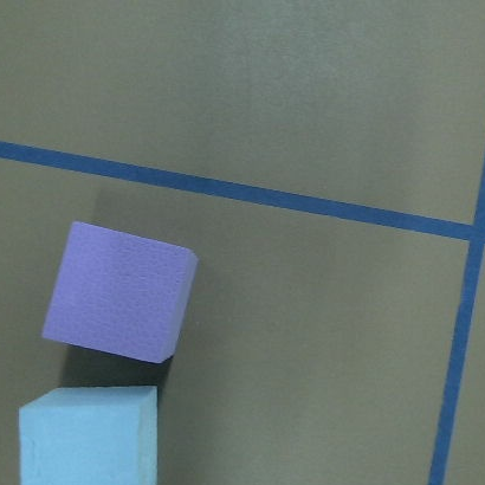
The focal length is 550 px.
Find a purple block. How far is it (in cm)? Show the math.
Position in the image: (122, 284)
Edges: (106, 350), (135, 236)
Size in the image = sqrt((135 - 106)^2 + (350 - 236)^2) = 118 px
Actual size: about 5.9 cm
Depth = focal length * actual size / size in the image = 550 * 5.9 / 118 = 27.5 cm
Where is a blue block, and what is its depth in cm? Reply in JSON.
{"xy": [88, 438], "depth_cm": 27.3}
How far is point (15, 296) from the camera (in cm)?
32.9
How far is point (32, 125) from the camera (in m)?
0.332
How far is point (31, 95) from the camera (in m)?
0.332
